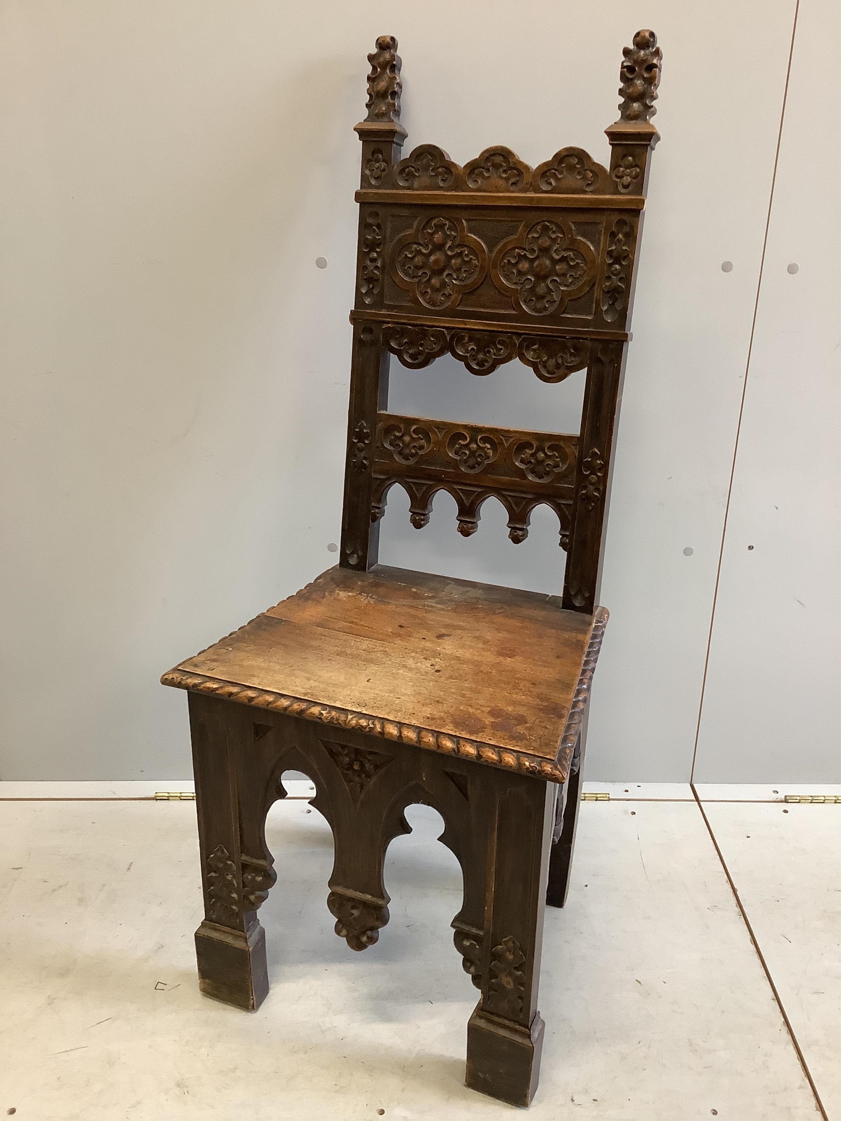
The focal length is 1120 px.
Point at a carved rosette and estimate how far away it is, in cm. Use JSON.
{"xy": [544, 267], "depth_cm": 140.8}
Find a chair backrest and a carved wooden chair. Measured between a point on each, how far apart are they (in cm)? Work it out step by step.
Chair backrest: at (492, 313), depth ≈ 144.4 cm
Carved wooden chair: at (437, 636), depth ≈ 137.5 cm
Difference in the image plane ≈ 41.7 cm
Depth difference = 144.4 - 137.5 = 6.9 cm
Straight-line distance = √(difference in the image plane² + depth difference²) = √(41.7² + 6.9²) = 42.3 cm
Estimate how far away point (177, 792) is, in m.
1.83
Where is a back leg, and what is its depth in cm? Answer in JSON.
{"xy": [564, 832], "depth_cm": 156.4}
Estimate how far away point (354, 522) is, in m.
1.55
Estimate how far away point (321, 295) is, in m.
1.60
